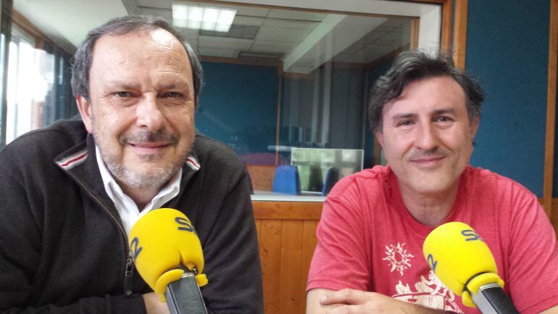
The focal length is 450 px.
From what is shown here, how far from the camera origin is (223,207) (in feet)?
4.40

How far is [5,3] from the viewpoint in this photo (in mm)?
2699

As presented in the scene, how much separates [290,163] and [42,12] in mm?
2035

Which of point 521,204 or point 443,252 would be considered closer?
point 443,252

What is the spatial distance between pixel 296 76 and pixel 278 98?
319 millimetres

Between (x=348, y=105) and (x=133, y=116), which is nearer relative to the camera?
(x=133, y=116)

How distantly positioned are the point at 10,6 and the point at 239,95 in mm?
1654

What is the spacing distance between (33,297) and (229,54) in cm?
280

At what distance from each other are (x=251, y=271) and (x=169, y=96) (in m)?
0.54

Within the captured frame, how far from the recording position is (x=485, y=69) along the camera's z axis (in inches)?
109

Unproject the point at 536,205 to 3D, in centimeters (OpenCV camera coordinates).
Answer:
(79, 15, 138)

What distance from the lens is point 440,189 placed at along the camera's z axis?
1.33 m

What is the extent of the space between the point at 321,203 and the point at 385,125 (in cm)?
143

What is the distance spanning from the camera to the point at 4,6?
106 inches

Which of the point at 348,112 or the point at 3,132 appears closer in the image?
the point at 3,132

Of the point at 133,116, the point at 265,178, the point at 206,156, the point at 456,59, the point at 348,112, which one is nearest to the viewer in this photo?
the point at 133,116

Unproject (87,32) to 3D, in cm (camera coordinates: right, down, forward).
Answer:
(-54, -35, 127)

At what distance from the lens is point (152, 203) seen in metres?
1.27

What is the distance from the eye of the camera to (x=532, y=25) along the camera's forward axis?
282 cm

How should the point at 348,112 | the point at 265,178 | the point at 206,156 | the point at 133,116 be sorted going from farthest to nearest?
the point at 348,112, the point at 265,178, the point at 206,156, the point at 133,116

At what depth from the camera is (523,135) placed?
2.84 meters

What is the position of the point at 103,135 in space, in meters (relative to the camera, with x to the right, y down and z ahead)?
(-0.46, -0.06, 1.19)

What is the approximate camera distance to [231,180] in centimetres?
137
